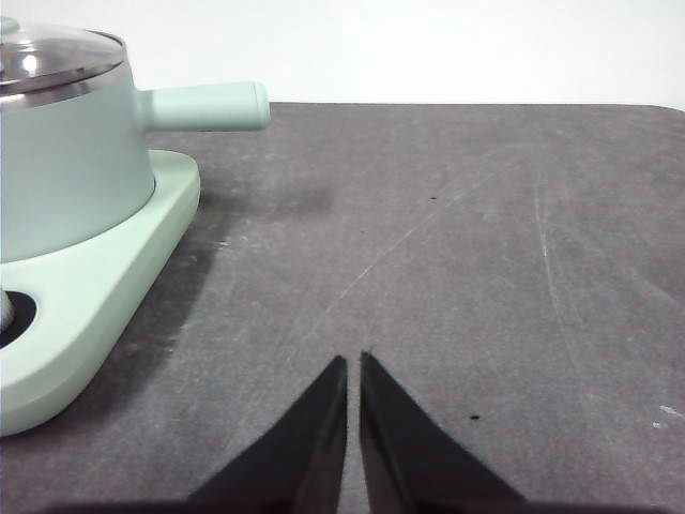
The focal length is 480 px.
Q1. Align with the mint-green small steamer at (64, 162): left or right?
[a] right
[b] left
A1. b

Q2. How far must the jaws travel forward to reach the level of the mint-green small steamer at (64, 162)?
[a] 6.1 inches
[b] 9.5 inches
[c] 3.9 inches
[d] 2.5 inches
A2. a

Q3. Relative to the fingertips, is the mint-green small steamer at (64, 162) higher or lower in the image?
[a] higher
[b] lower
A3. a

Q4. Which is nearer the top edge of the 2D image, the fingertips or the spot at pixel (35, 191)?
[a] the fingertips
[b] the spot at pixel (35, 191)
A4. b

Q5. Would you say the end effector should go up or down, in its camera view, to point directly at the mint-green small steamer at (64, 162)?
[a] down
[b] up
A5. b

